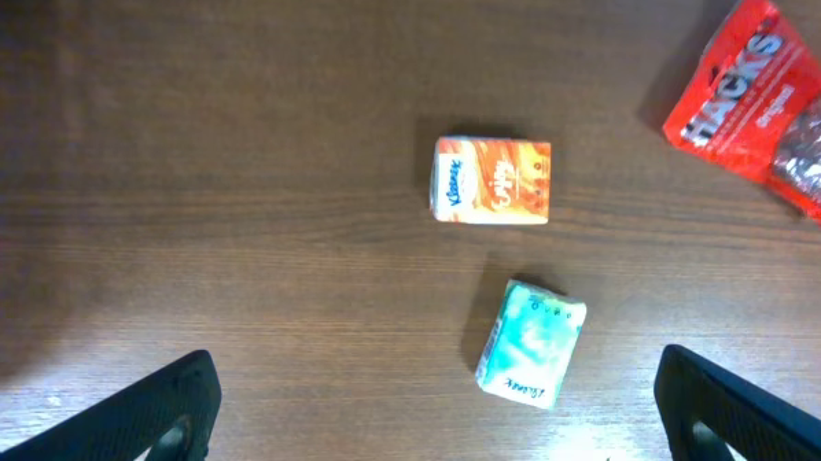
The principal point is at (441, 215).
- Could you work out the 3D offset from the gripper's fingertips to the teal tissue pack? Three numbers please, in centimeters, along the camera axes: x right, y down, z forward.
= (6.6, 3.9, 19.8)
